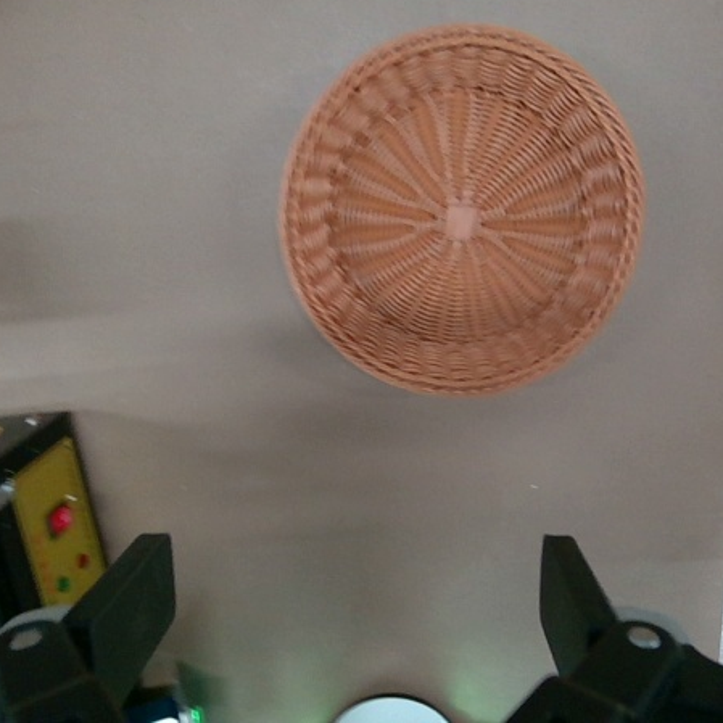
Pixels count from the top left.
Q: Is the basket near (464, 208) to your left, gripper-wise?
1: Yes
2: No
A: 2
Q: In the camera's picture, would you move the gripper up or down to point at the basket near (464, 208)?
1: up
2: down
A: 1
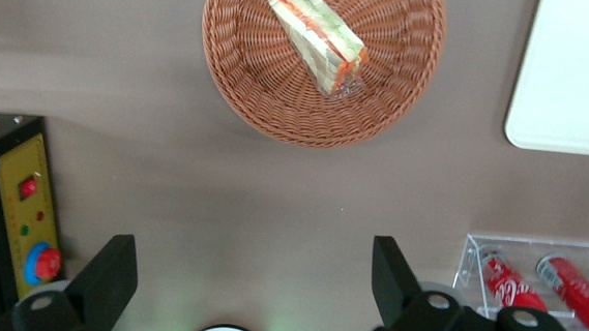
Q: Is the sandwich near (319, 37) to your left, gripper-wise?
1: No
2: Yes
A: 1
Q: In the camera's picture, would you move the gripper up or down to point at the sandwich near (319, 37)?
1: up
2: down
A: 1
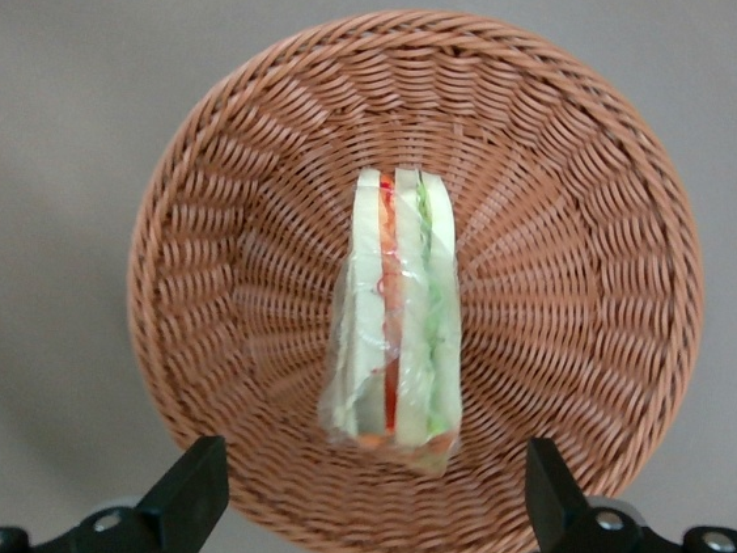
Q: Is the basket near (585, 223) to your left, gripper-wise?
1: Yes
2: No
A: 2
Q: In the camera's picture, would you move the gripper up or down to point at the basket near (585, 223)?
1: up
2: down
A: 1
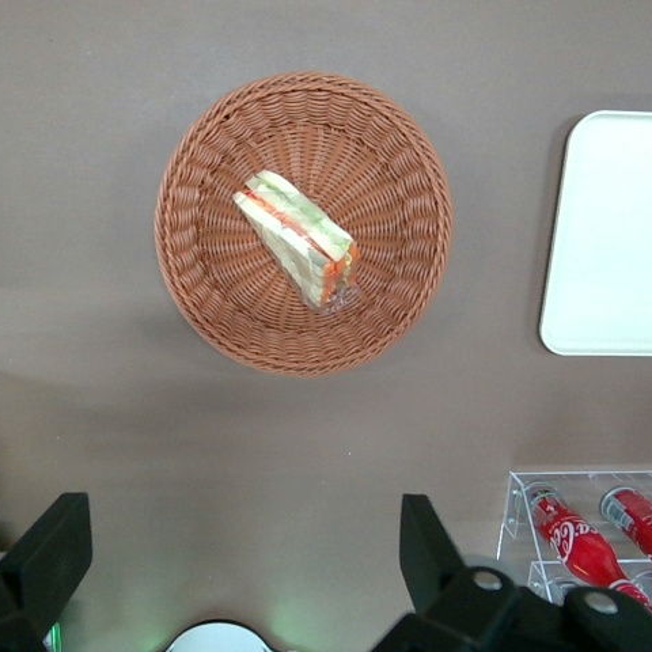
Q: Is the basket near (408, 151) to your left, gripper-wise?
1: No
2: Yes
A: 1
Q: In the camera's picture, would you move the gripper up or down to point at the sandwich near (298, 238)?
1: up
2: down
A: 1
